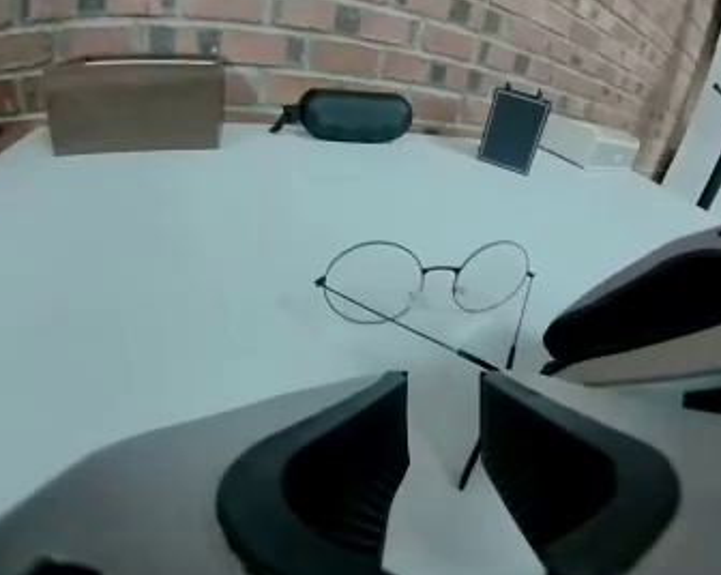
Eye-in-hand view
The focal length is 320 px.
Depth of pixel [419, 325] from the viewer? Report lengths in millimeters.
about 203 millimeters
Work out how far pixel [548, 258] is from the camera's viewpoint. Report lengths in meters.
about 0.270 meters
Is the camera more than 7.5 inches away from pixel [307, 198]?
yes
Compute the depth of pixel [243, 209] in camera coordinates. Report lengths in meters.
about 0.277 meters
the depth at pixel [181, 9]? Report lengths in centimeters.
about 32.3 centimeters
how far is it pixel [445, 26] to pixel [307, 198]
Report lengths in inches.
about 16.2 inches
